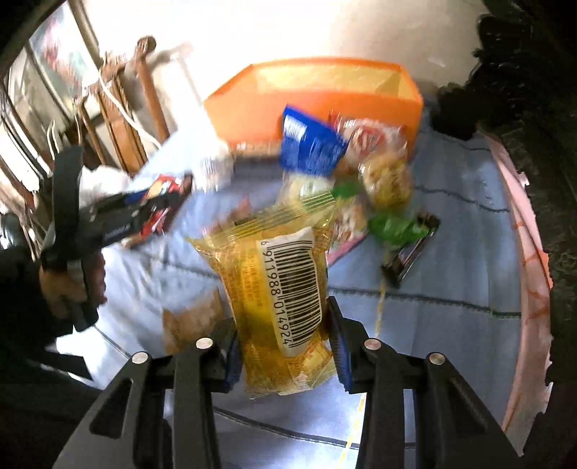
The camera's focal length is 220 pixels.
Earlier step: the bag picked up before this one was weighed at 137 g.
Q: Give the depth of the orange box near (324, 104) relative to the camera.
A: 9.9 inches.
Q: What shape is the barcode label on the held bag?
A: Rectangular
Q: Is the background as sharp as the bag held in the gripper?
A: No, the background is blurrier
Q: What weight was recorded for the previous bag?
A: 137 g
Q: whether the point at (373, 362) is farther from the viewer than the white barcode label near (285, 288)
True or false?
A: False.
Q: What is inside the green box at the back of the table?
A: The box at the back is orange, not green
